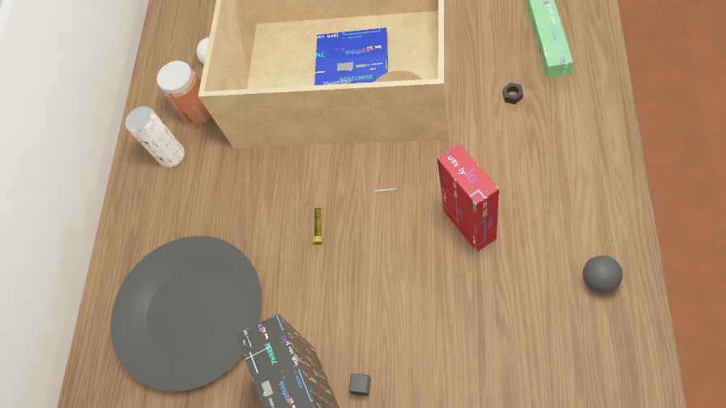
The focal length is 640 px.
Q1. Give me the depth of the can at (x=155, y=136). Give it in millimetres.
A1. 1119

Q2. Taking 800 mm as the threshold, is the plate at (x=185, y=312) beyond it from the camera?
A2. yes

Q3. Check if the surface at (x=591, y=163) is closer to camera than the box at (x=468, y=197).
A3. no

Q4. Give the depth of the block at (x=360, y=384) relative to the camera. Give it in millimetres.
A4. 957

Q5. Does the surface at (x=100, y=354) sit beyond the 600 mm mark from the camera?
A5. yes

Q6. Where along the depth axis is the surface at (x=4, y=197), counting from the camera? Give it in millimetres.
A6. 1024

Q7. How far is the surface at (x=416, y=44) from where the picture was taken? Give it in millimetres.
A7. 1234

